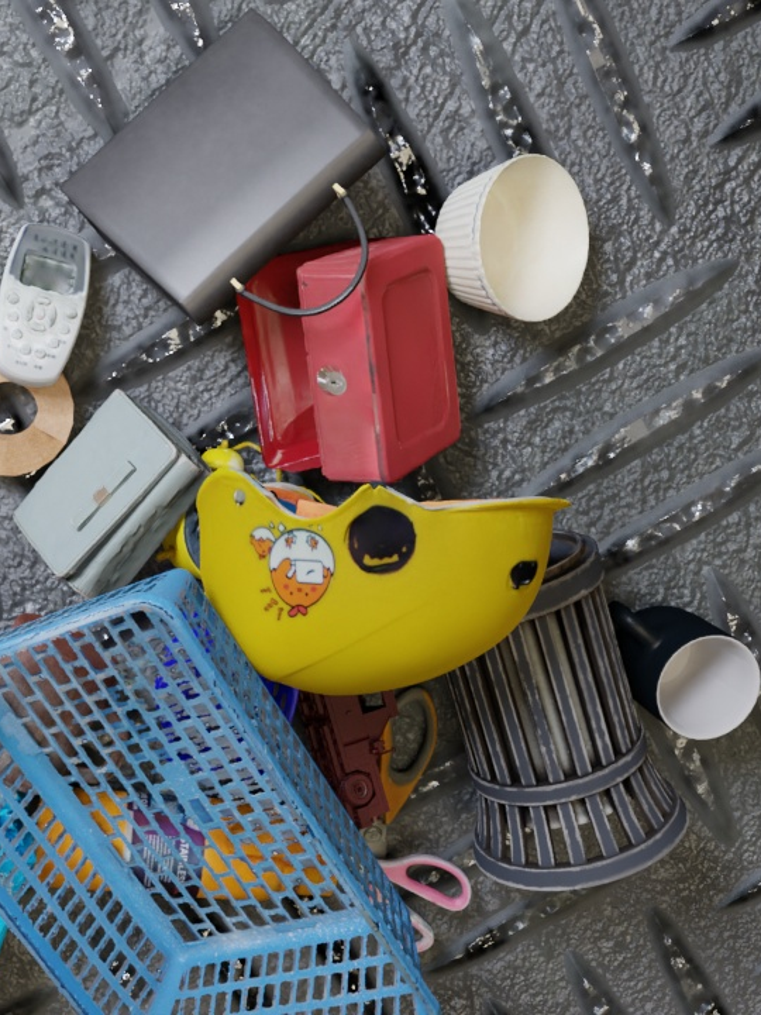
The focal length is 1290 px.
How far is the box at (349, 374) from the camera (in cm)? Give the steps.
Edge pixels: (351, 243), (351, 481)
True size ≈ 16.7 cm
Apparent size = 481 - 243 = 238 px
Distance = focal length · true size / apparent size = 1290 · 16.7 / 238 = 90.5 cm
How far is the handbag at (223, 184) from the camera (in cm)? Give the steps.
Edge pixels: (129, 261), (324, 75)
True size ≈ 17.7 cm
Apparent size = √((324 - 129)² + (261 - 75)²) = 269 px
Distance = focal length · true size / apparent size = 1290 · 17.7 / 269 = 84.9 cm
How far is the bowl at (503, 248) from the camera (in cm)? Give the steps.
Edge pixels: (526, 153), (526, 322)
True size ≈ 12.1 cm
Apparent size = 322 - 153 = 169 px
Distance = focal length · true size / apparent size = 1290 · 12.1 / 169 = 92.4 cm
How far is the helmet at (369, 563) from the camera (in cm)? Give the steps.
Edge pixels: (174, 549), (537, 591)
True size ≈ 23.8 cm
Apparent size = √((537 - 174)² + (591 - 549)²) = 365 px
Distance = focal length · true size / apparent size = 1290 · 23.8 / 365 = 84.1 cm
